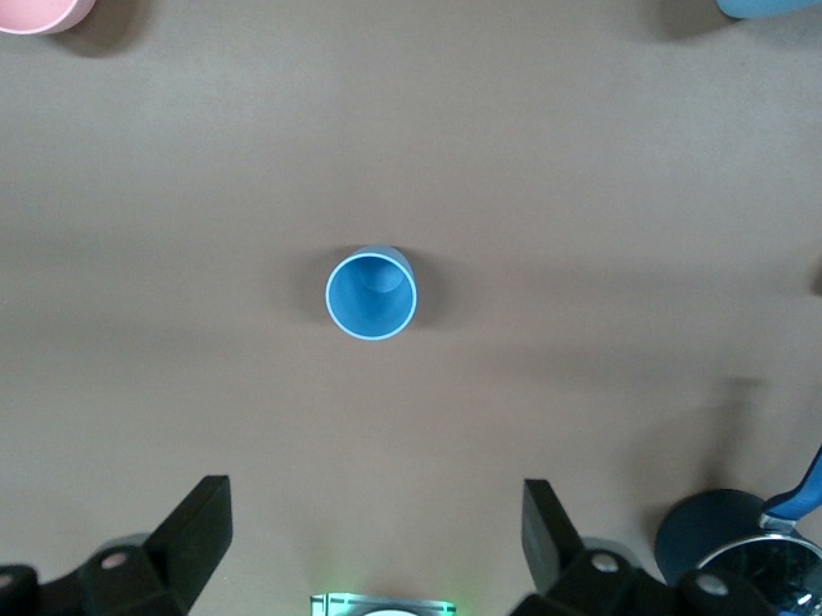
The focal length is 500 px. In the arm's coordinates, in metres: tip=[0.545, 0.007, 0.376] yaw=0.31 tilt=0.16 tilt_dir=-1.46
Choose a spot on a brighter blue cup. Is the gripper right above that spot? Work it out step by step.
Brighter blue cup: at (373, 288)
Where the gripper would land: (412, 268)
Gap right in the picture: about -0.041 m
Gap up in the picture: about -0.019 m
Picture right, in the arm's axes = (cos(yaw), sin(yaw)) = (cos(0.31), sin(0.31)) = (0.952, 0.305)
Picture up, in the arm's axes = (-sin(yaw), cos(yaw)) = (-0.305, 0.952)
Move = gap right * picture right + gap up * picture up = -0.041 * (0.952, 0.305) + (-0.019) * (-0.305, 0.952) = (-0.033, -0.031) m
Target = tip + move = (0.545, 0.007) + (-0.033, -0.031) = (0.512, -0.024) m
Distance to move = sqrt((-0.033)^2 + (-0.031)^2) = 0.045 m
Lined up (within 0.02 m)? 0.045 >= 0.02, so no
